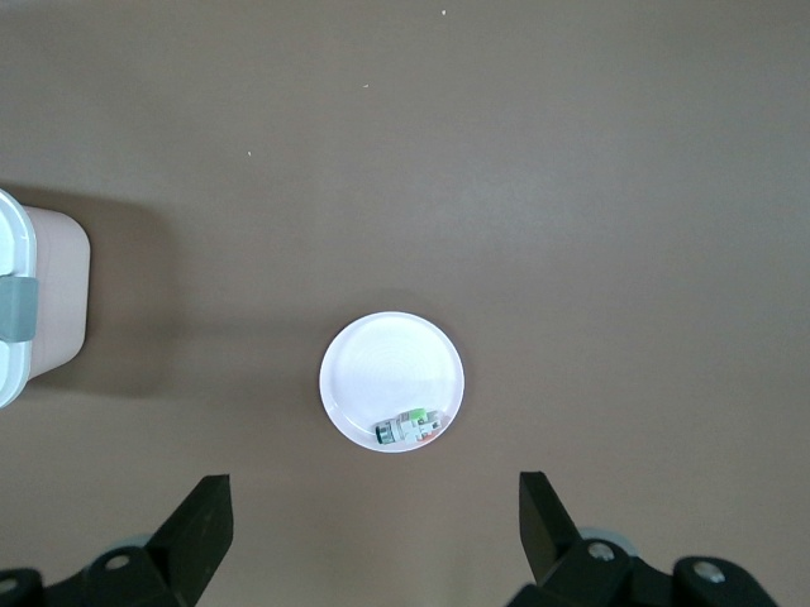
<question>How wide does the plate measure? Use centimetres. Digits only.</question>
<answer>18.4</answer>
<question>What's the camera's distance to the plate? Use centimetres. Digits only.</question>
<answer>63.8</answer>
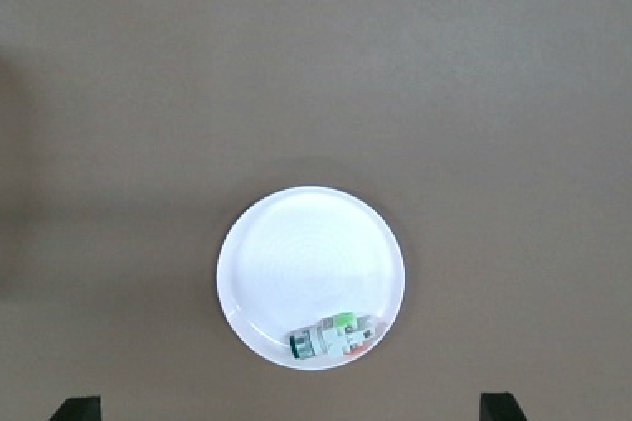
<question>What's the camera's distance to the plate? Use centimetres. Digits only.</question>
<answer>64.2</answer>
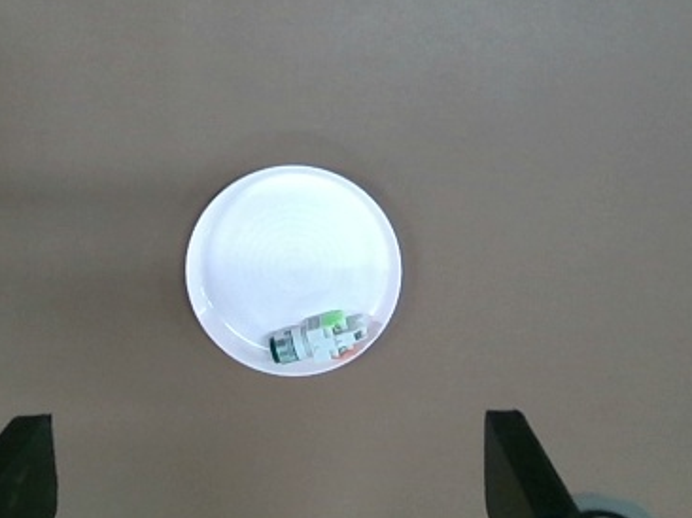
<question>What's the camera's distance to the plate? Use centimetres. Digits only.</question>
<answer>63.8</answer>
